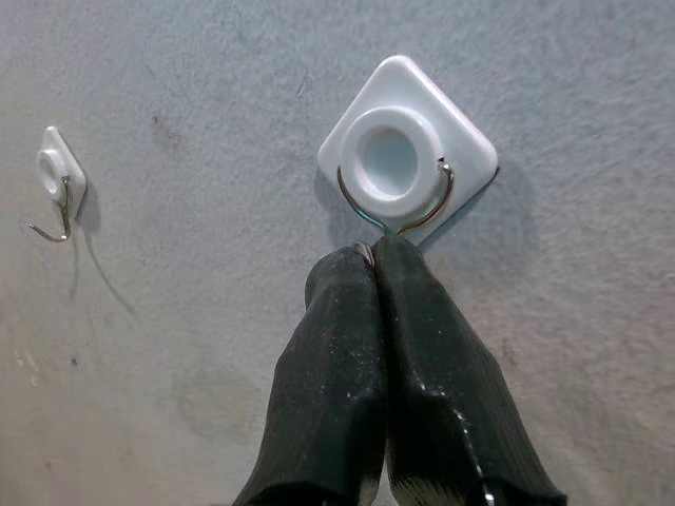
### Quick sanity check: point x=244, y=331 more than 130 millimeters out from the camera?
yes

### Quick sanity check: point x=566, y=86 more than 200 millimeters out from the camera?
no

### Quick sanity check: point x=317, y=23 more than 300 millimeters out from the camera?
no

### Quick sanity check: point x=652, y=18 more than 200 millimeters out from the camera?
no

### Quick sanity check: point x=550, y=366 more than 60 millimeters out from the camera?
yes

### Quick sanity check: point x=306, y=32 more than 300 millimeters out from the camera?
no

